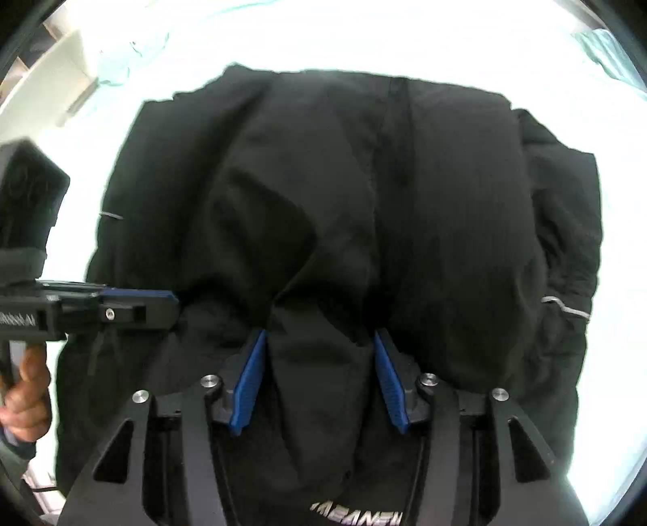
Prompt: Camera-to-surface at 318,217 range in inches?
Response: 4.3

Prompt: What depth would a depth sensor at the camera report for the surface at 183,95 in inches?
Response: 5.7

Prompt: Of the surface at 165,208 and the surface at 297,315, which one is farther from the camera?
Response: surface at 165,208

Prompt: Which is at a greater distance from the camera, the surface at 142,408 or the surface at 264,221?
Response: surface at 264,221

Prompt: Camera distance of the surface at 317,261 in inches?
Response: 4.3

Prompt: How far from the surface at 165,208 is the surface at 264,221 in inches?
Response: 3.2

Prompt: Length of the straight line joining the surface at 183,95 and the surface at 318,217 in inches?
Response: 6.8

